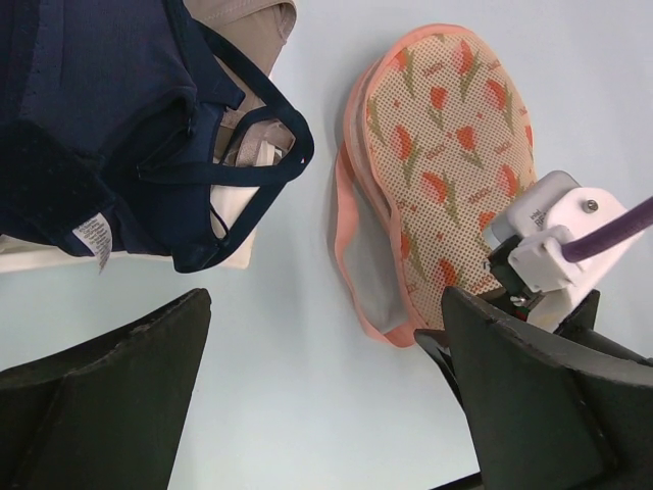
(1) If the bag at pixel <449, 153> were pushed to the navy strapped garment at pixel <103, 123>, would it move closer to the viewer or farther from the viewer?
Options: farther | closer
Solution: closer
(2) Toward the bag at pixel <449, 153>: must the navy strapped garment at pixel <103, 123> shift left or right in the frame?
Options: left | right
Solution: right
